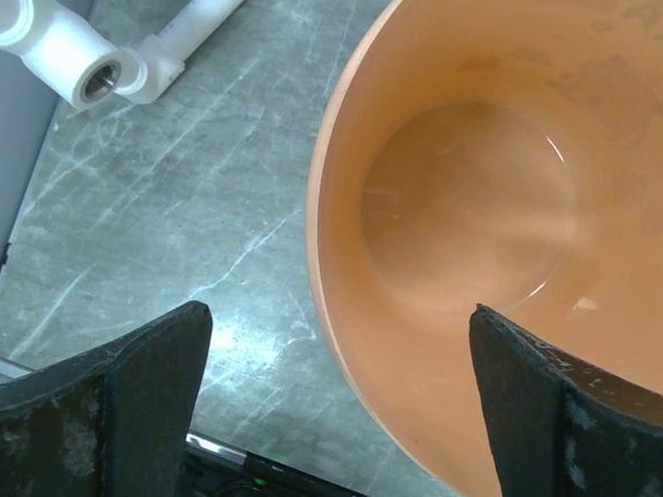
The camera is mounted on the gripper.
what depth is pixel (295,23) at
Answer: 398 mm
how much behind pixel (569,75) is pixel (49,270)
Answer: 97 mm
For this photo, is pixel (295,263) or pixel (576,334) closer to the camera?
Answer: pixel (576,334)
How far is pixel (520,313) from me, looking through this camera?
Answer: 413 mm
